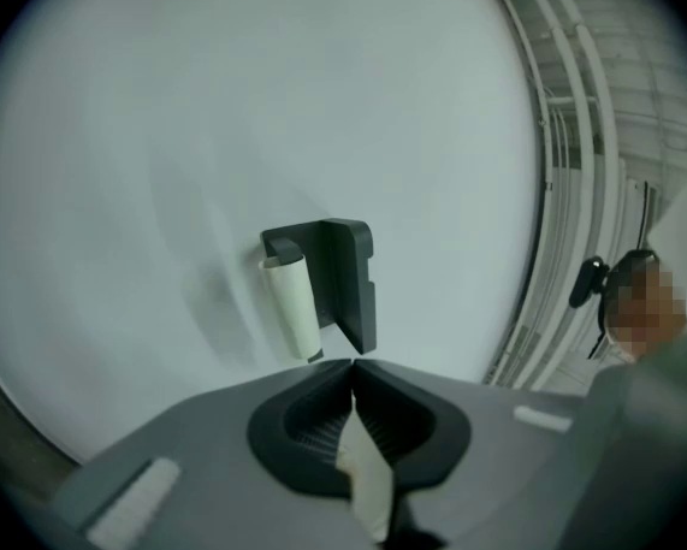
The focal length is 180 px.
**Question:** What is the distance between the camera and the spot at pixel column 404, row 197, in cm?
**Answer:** Estimated at 26.4 cm.

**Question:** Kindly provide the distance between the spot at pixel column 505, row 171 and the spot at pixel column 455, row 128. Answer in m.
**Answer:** Just about 0.300 m.

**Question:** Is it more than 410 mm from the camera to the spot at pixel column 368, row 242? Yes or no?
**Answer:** no

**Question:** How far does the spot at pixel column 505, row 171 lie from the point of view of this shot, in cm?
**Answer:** Around 38.9 cm.

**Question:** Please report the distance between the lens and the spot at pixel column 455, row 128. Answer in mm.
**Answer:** Its depth is about 262 mm.

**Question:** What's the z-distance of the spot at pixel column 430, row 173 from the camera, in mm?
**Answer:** 270 mm from the camera.

